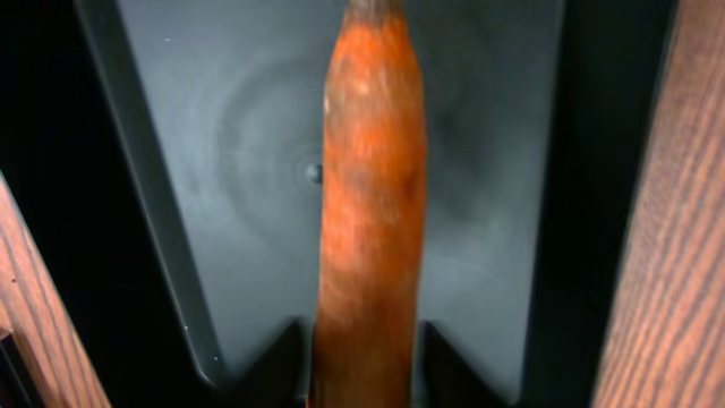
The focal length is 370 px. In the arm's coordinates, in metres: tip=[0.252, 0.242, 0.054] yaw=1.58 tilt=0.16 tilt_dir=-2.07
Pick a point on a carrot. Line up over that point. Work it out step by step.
Carrot: pixel (370, 333)
Where the gripper would land: (359, 335)
Offset right in the picture ~ 0.004 m
Offset up in the picture ~ 0.015 m
Picture right, in the arm's axes = (cos(yaw), sin(yaw)) = (cos(1.58), sin(1.58)) = (-0.009, 1.000)
Picture up, in the arm's axes = (-sin(yaw), cos(yaw)) = (-1.000, -0.009)
Move = offset right * picture right + offset up * picture up = 0.004 * (-0.009, 1.000) + 0.015 * (-1.000, -0.009) = (-0.015, 0.004) m
New position = tip + move = (0.252, 0.242) + (-0.015, 0.004) = (0.237, 0.246) m
Length of the move = sqrt((-0.015)**2 + 0.004**2) = 0.016 m
Lined up to begin with (within 0.02 m)? 0.016 < 0.02, so yes
